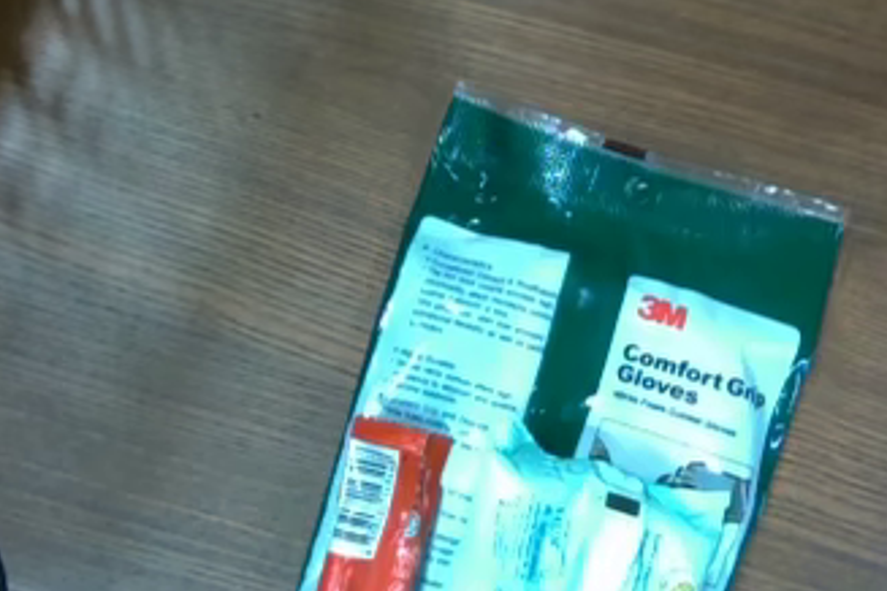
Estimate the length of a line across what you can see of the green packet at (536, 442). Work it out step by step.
Physical span ≈ 13.5 cm
Edges: (361, 387), (757, 511)
Span in pixels = √((757 - 361)² + (511 - 387)²) = 415 px
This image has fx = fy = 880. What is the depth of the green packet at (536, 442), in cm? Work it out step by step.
Distance from the camera = focal length × physical span / span in pixels = 880 × 13.5 / 415 = 28.6 cm
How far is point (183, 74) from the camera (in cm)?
30.9
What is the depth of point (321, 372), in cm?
29.2
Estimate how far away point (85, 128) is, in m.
0.30
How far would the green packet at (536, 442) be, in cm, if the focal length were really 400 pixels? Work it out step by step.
Distance from the camera = focal length × physical span / span in pixels = 400 × 13.5 / 415 = 13.0 cm
